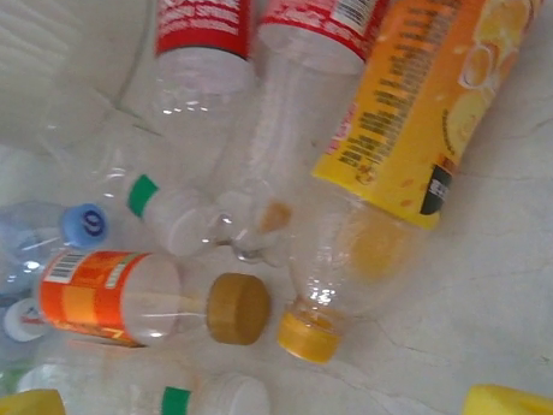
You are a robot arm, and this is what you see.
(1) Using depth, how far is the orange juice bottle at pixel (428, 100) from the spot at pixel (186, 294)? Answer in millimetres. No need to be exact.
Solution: 184 mm
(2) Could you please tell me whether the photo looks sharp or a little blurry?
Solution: A little blurry
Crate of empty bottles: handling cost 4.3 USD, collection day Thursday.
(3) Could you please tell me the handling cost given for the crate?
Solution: 4.3 USD
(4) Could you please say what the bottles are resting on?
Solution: The bottles are lying on a pale, whitish surface.
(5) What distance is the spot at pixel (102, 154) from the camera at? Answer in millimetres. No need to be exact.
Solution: 302 mm
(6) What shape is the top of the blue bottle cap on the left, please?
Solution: Round
